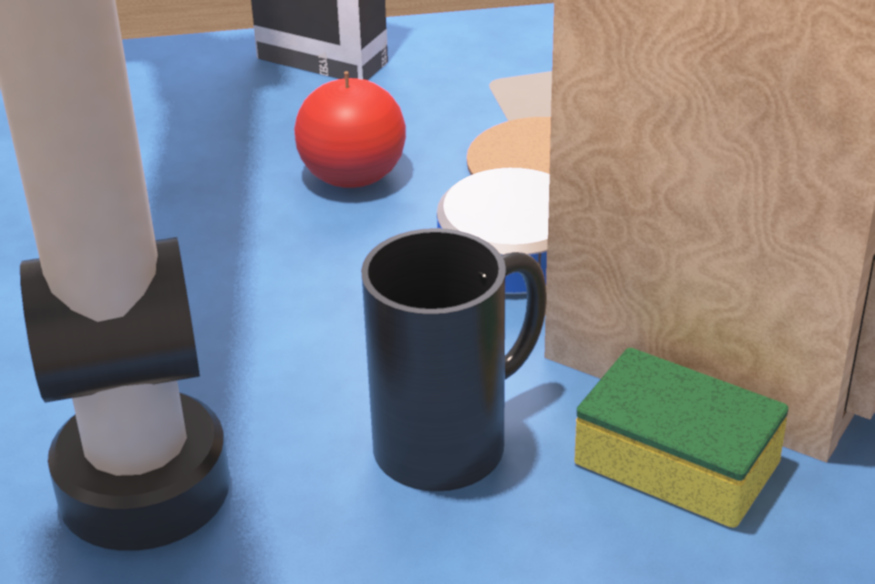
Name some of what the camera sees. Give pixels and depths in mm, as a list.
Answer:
- sponge (680, 435): 684 mm

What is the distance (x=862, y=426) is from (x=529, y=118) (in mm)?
335

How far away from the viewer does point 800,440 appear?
28.41 inches

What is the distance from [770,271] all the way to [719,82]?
94 millimetres

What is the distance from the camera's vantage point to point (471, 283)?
706 mm

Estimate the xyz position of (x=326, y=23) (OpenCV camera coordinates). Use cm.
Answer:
(-7.5, -18.2, 101.2)

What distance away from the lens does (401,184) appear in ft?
3.037

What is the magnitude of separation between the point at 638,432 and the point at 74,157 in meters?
0.284

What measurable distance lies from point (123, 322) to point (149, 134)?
1.255 ft

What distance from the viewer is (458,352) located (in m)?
0.662

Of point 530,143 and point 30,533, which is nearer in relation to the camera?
point 30,533

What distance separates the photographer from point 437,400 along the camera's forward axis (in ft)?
2.218

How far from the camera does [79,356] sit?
2.037ft

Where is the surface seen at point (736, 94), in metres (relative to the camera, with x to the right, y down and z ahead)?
(0.128, -0.084, 0.638)

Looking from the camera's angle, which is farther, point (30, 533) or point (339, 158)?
point (339, 158)

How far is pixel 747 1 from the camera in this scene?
0.612 metres

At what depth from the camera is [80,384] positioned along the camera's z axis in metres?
0.631

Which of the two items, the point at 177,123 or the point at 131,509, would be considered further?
the point at 177,123
